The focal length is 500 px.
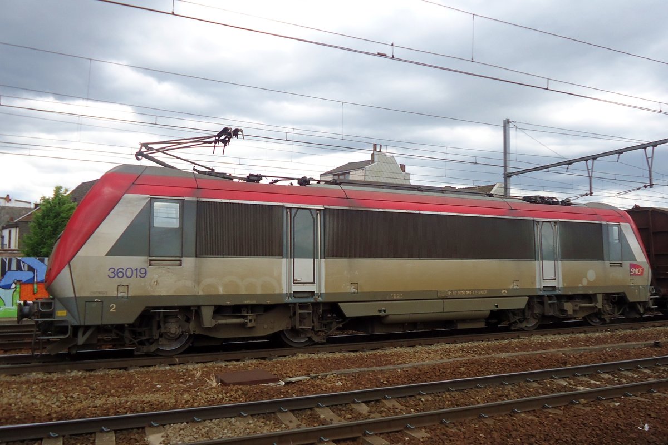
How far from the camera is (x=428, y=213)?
1193 centimetres

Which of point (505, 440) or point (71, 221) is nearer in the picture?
point (505, 440)

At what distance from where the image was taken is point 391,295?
11.2m

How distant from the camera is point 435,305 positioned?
1173 cm

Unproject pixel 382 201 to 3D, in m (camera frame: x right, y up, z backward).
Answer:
(1.11, 0.48, -11.46)

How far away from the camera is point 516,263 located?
13000 mm

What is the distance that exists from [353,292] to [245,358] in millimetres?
2664

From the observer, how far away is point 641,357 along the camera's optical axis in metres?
10.3

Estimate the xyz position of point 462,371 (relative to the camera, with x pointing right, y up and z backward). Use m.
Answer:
(2.27, -2.62, -8.77)

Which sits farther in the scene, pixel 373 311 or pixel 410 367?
pixel 373 311

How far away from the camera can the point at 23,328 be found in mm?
13008

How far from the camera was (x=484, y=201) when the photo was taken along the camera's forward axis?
42.8 feet

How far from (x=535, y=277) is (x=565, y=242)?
4.98 ft

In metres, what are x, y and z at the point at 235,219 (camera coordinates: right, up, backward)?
(-1.94, 0.06, -9.83)

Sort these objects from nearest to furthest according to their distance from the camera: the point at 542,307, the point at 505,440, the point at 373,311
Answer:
the point at 505,440
the point at 373,311
the point at 542,307

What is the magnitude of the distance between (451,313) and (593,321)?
5714 mm

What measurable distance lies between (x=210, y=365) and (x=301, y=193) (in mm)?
3905

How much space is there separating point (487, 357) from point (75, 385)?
7409mm

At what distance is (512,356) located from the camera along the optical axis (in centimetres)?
1014

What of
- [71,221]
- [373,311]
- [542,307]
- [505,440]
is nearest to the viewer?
[505,440]

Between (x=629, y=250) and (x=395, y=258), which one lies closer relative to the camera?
(x=395, y=258)

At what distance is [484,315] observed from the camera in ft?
41.3

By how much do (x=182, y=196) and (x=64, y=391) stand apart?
12.7 ft
